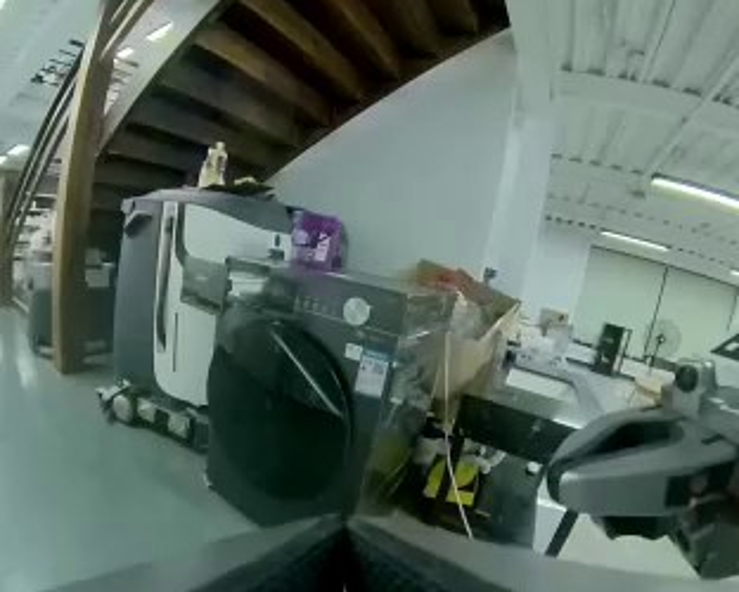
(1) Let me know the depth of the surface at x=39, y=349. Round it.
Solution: 180 cm.
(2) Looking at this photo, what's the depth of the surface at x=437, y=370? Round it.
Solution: 117 cm.
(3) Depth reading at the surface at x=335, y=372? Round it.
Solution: 84 cm.
